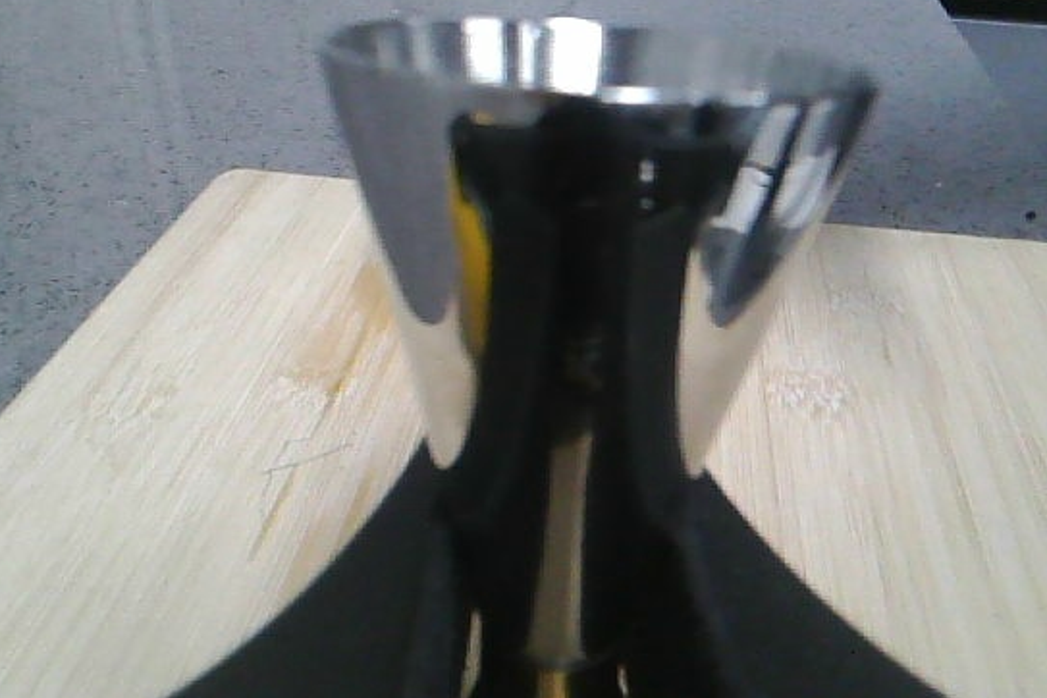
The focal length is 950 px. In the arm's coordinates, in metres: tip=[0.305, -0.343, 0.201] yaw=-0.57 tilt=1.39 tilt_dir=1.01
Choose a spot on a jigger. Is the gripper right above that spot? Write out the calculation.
Jigger: at (590, 193)
Spot straight below the gripper: (552, 484)
Gap right in the image ≈ 0.003 m
Gap up in the image ≈ -0.030 m, after correcting for the viewing angle (in raw pixels, the point is above the landing spot)
Image right, in the arm's axes = (cos(yaw), sin(yaw)) = (cos(-0.57), sin(-0.57)) = (0.842, -0.540)
Image up, in the arm's axes = (-sin(yaw), cos(yaw)) = (0.540, 0.842)
Move = gap right × image right + gap up × image up = 0.003 × (0.842, -0.540) + (-0.030) × (0.540, 0.842) = (-0.014, -0.027) m
Goal = tip + move = (0.305, -0.343) + (-0.014, -0.027) = (0.291, -0.370) m
Distance to move = √((-0.014)² + (-0.027)²) = 0.030 m
Lined up (within 0.02 m)? 0.030 ≥ 0.02, so no
